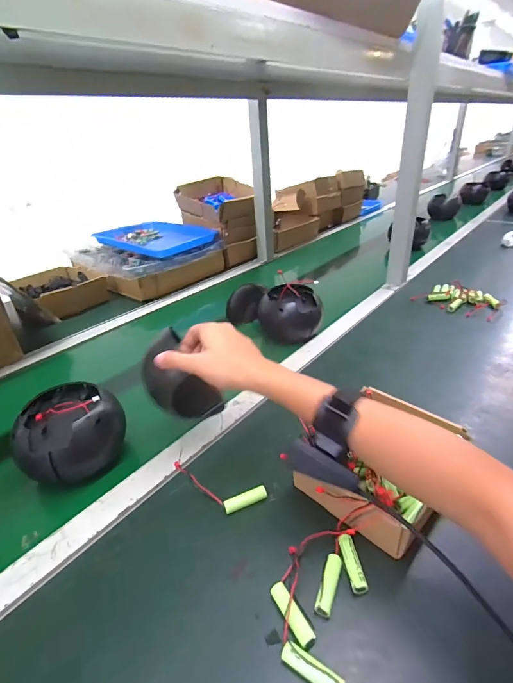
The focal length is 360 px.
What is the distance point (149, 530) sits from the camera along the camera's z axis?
396mm

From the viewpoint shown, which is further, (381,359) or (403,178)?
(403,178)

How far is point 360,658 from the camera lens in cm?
29.2

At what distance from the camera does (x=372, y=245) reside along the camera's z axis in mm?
1621

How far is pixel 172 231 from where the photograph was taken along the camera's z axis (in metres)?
1.135

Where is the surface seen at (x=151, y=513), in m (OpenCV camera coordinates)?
(-0.121, 0.198, 0.412)

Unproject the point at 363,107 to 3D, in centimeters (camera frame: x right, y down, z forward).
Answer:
(53.5, -117.4, 179.3)

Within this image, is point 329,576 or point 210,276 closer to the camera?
point 329,576

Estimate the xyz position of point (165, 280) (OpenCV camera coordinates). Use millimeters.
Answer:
(-240, -162, 947)

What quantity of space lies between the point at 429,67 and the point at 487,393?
628 mm

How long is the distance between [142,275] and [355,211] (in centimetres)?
110.0

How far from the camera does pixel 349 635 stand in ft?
0.999

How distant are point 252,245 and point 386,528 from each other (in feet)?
3.194

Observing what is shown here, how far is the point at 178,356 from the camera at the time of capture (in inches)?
14.33

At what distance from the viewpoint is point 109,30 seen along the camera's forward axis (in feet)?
1.028

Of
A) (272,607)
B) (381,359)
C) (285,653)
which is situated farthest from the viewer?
(381,359)

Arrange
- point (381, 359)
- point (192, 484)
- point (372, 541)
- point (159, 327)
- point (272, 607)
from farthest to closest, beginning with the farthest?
point (159, 327) → point (381, 359) → point (192, 484) → point (372, 541) → point (272, 607)

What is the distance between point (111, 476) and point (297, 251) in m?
1.105

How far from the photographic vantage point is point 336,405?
316mm

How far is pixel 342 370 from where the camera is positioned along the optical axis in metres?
0.627

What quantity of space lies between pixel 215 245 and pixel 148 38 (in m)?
0.735

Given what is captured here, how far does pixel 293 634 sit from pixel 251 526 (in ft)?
0.351

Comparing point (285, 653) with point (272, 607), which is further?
point (272, 607)
